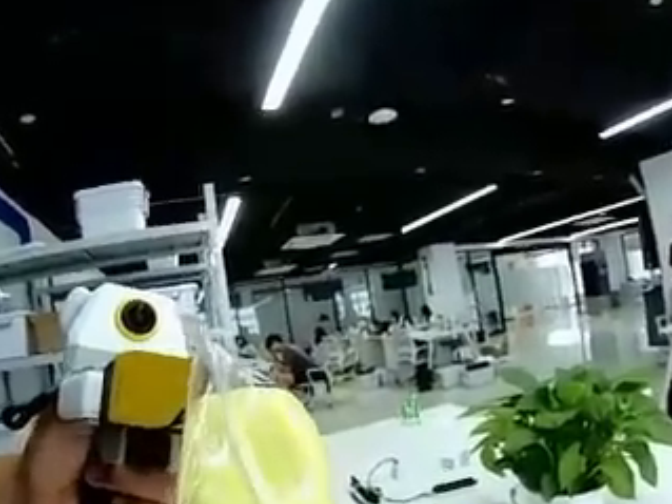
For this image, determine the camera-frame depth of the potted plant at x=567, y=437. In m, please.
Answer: about 0.57 meters
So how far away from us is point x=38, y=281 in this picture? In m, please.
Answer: about 2.90 meters
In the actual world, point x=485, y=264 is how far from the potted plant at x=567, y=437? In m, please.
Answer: about 5.77 meters
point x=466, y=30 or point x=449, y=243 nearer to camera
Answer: point x=466, y=30
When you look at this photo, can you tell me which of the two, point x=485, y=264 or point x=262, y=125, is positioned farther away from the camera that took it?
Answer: point x=485, y=264
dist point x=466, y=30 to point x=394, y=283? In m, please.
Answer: about 4.19 meters
